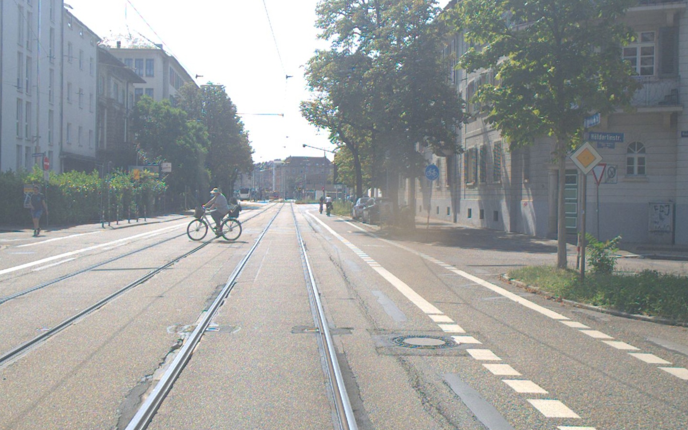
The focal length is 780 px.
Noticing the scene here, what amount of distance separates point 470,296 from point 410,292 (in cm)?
97

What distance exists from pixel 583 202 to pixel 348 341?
72.2 feet

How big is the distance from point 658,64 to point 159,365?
24804mm

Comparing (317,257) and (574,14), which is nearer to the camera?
(574,14)

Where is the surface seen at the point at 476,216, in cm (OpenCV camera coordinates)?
(663, 8, 3914)

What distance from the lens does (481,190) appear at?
38.2 metres

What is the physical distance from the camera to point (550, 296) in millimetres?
12956

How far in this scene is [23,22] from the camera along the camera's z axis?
46.9 meters

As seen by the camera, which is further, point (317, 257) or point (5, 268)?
point (317, 257)

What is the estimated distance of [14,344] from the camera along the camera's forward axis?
7883 millimetres

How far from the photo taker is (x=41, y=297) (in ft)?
37.6

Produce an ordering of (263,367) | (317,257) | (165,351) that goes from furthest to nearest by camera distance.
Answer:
(317,257)
(165,351)
(263,367)

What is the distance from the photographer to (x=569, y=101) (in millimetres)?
15649

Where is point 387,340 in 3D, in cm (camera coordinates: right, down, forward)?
(47, 130, 853)

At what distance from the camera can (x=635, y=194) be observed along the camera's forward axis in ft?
91.0

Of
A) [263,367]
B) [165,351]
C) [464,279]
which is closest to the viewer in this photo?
[263,367]

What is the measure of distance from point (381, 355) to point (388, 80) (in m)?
27.1

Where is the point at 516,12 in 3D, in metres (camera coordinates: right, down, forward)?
(3.30, -3.68, 14.84)

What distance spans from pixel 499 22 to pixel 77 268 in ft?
32.1

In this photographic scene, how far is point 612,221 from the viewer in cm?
2805

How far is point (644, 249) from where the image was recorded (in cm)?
2490

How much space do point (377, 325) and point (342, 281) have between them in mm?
4841

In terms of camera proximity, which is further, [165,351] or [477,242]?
[477,242]
